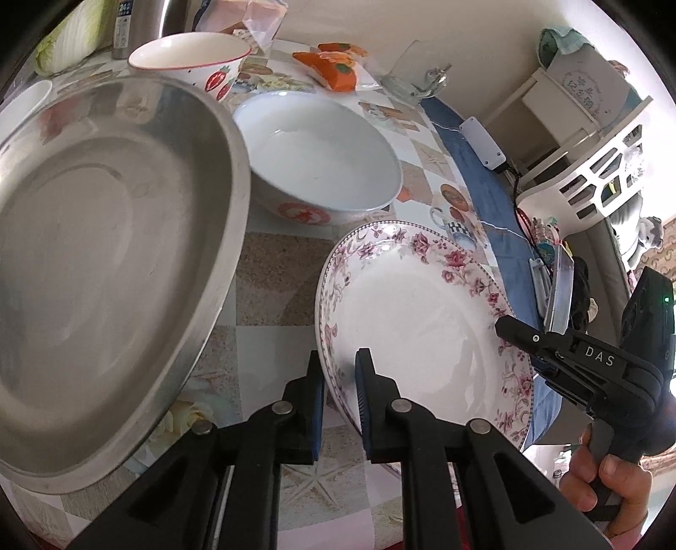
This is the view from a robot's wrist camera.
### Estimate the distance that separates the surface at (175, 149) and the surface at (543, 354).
26.9 cm.

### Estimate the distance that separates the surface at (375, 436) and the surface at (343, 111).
20.5 cm.

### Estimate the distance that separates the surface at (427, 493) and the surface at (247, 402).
10.5 cm.

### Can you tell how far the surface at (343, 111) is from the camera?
16.4 cm.

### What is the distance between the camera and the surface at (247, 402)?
12.2 cm.

